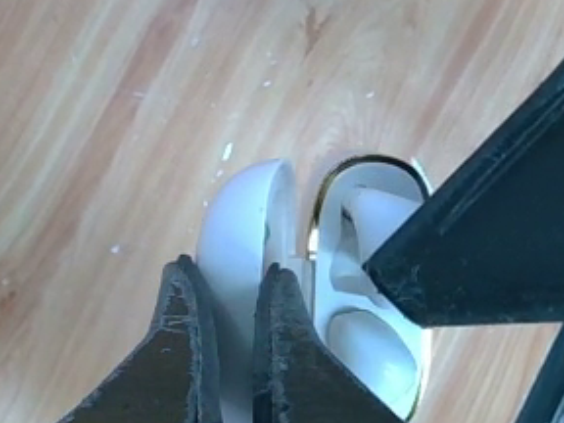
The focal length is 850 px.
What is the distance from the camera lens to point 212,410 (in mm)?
89

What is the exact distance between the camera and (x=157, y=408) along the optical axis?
8.6cm

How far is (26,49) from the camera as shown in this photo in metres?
0.374

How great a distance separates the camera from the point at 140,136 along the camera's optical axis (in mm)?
393

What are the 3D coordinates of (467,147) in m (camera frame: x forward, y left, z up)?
(0.448, -0.097, 0.034)

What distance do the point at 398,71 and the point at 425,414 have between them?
17.9cm

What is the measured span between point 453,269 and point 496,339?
35.5cm

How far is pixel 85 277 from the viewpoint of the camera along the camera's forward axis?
389 mm

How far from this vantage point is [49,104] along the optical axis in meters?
0.379

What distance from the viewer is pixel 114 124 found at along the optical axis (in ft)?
1.276

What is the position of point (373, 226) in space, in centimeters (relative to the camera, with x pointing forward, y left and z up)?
(14.5, -1.5, -0.2)

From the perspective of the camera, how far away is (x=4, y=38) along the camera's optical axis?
371mm

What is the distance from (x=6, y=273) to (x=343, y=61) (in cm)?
19.1

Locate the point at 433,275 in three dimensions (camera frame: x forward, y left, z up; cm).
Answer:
(12.4, -2.2, -0.9)

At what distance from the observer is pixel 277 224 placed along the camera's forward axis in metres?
0.140
